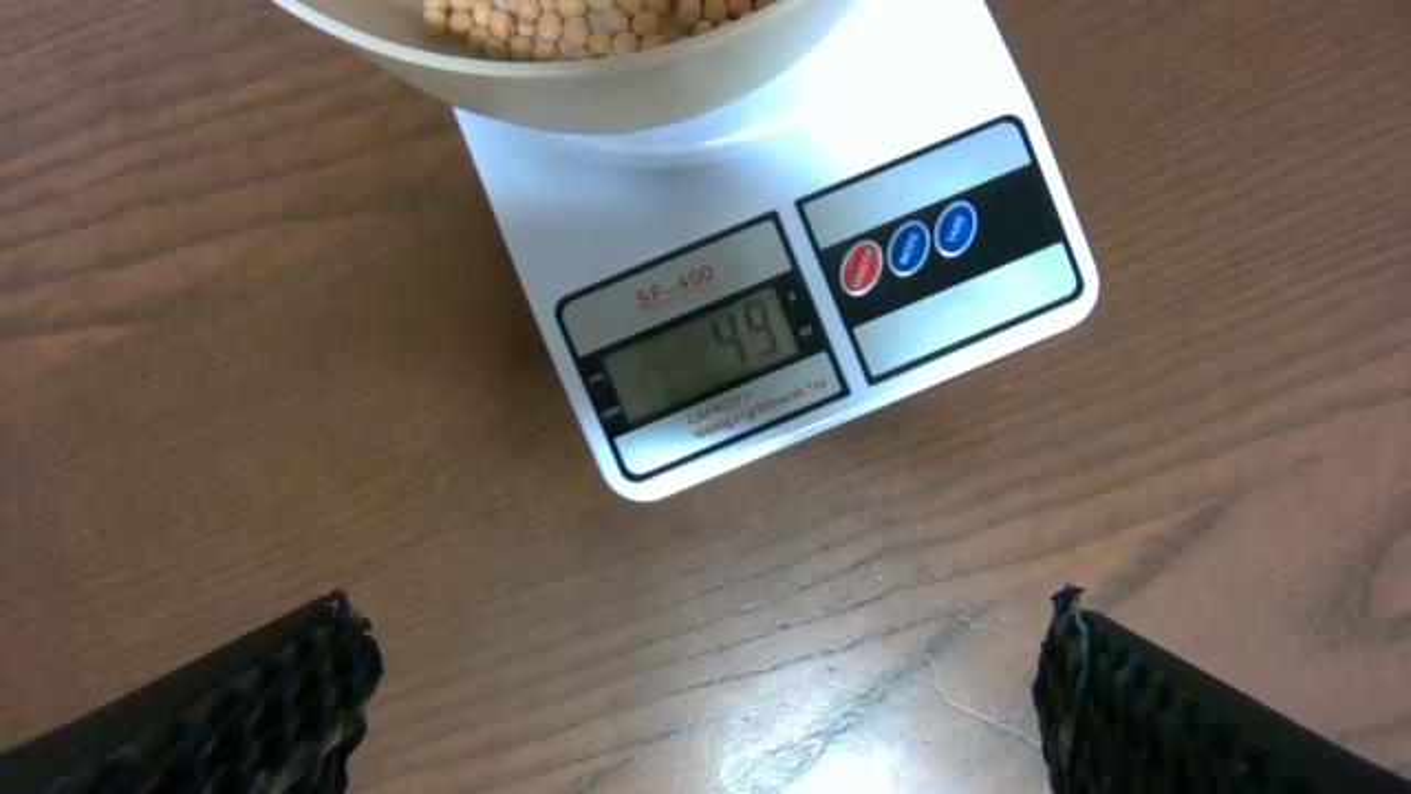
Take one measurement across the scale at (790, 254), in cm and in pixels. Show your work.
Actual span ≈ 15.0 cm
Opposite edges: (534, 314), (1037, 117)
Span in pixels = sqrt((1037 - 534)^2 + (314 - 117)^2) = 540 px
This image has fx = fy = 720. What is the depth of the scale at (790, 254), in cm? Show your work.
Depth = focal length * actual span / span in pixels = 720 * 15.0 / 540 = 20.0 cm
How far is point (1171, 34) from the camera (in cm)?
22.1
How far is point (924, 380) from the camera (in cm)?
20.1
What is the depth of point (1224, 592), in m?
0.207
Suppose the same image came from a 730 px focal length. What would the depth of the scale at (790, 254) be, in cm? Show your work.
Depth = focal length * actual span / span in pixels = 730 * 15.0 / 540 = 20.3 cm
